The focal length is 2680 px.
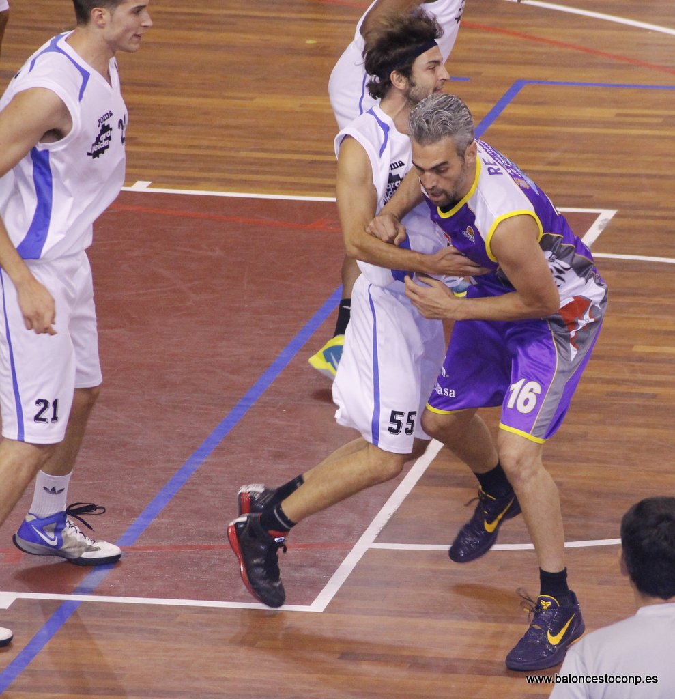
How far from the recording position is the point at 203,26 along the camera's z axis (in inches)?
1107

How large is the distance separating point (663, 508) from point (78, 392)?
4.41 meters

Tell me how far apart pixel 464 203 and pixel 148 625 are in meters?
2.06

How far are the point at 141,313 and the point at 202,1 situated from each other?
15.3 metres

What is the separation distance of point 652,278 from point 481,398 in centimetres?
626

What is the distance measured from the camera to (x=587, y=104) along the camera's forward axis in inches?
893

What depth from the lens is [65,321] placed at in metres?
9.55

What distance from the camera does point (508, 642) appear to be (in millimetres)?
9578

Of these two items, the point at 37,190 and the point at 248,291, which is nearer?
the point at 37,190

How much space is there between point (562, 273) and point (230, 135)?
12.3 meters

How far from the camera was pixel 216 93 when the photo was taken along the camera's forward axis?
23.7 metres

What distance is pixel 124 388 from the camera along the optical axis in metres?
13.7

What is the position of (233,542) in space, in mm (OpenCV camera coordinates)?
(-396, 735, 10211)

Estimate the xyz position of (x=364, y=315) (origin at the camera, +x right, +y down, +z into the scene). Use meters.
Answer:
(0.10, -0.13, 10.15)

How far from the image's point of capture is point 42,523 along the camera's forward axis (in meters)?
10.5

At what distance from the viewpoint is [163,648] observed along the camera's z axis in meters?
9.56

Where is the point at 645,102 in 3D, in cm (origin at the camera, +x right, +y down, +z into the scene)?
(263, -210, 2281)

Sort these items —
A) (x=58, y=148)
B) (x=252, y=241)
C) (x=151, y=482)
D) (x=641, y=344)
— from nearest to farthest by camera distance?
(x=58, y=148) → (x=151, y=482) → (x=641, y=344) → (x=252, y=241)

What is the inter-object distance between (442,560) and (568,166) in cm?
948

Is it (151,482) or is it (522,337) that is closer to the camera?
(522,337)

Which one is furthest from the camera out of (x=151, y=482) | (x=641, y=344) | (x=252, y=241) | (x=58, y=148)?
(x=252, y=241)

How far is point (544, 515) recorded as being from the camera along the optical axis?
9227 mm

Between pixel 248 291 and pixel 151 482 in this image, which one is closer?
pixel 151 482
